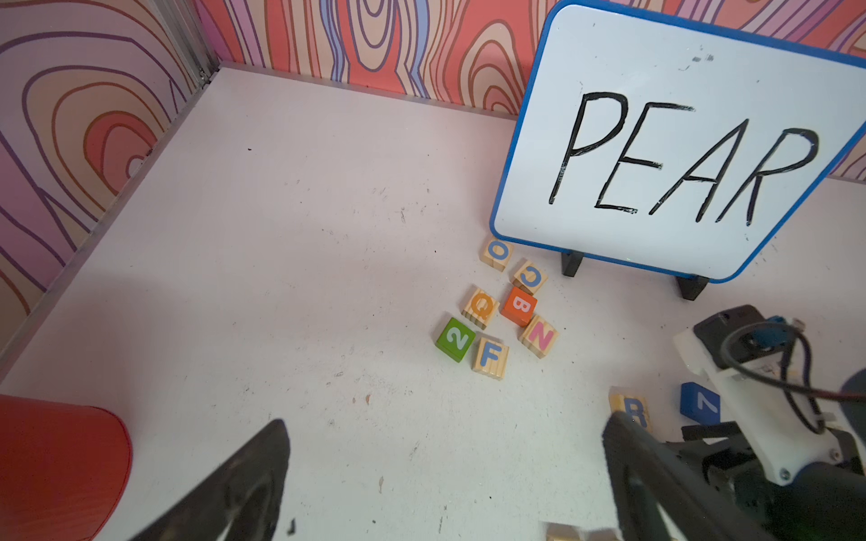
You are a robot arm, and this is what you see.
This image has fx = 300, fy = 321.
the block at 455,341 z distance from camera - 300 mm.
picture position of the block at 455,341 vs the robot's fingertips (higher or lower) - Higher.
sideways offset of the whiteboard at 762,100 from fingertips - Right by 287 mm.
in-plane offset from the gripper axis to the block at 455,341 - Right by 21 mm; down by 110 mm.
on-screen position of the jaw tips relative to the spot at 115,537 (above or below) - Above.
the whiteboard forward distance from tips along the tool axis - 235 mm.
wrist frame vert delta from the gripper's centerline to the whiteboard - Up by 90 mm.
